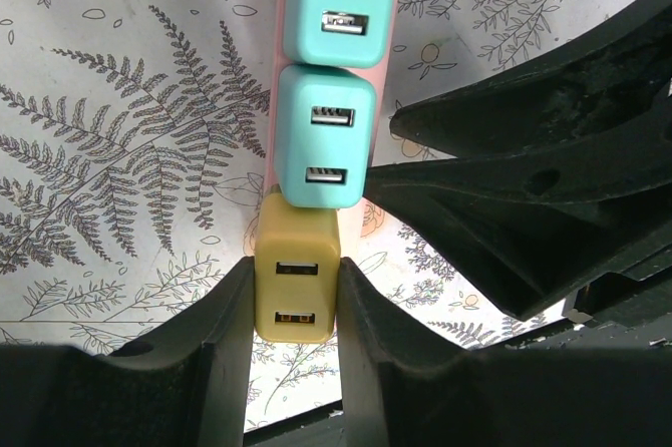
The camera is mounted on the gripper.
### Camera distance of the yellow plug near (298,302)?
13.2 cm

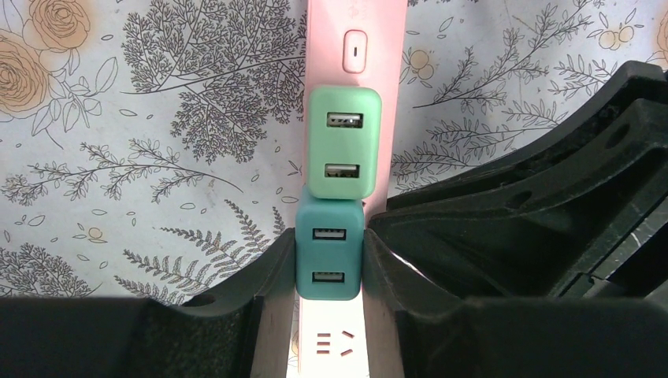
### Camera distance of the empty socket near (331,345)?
20.2 cm

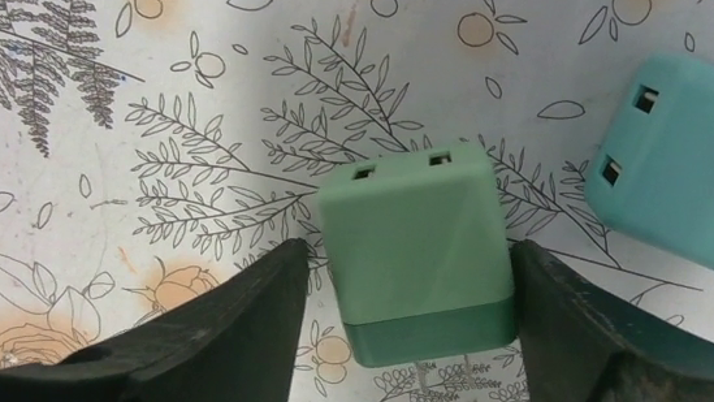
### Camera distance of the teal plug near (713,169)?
11.7 cm

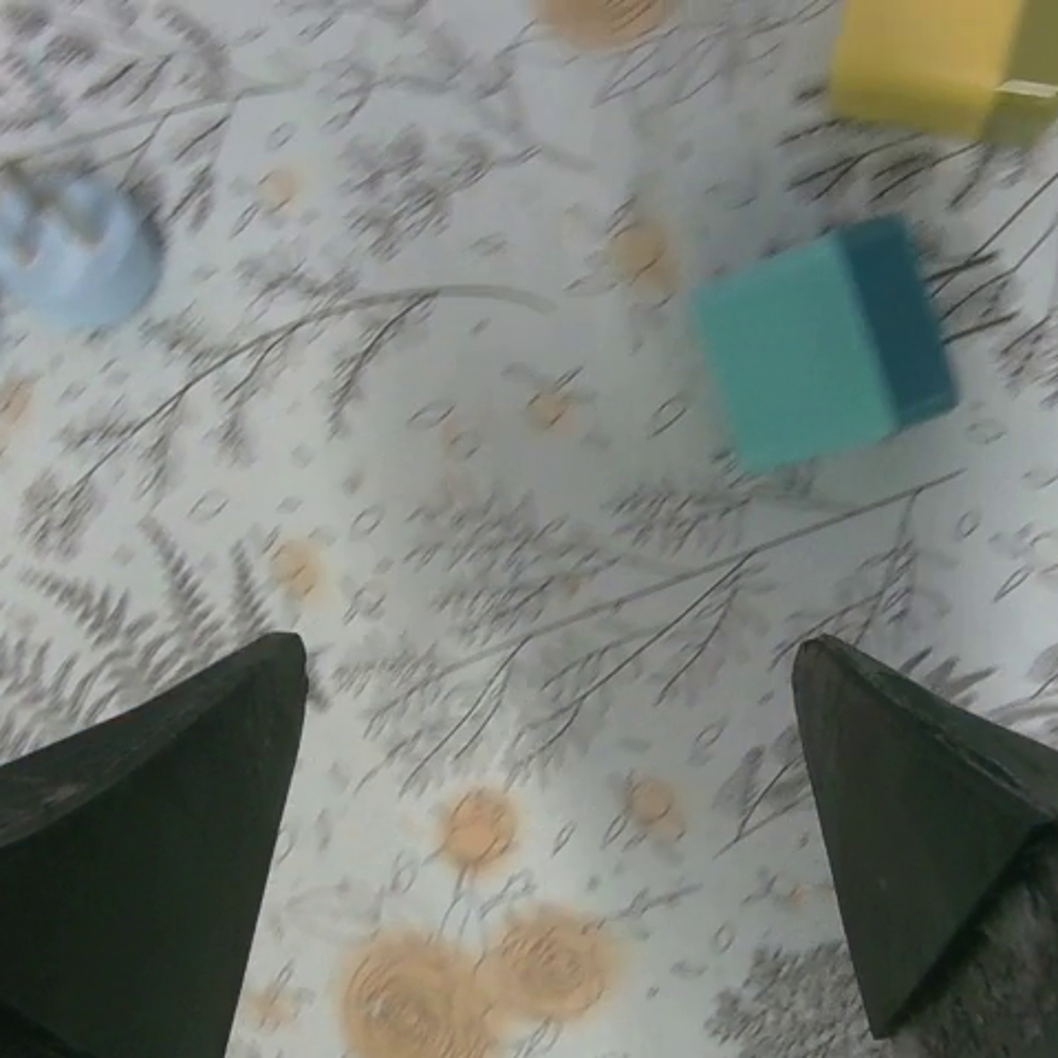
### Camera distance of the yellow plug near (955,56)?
17.7 cm

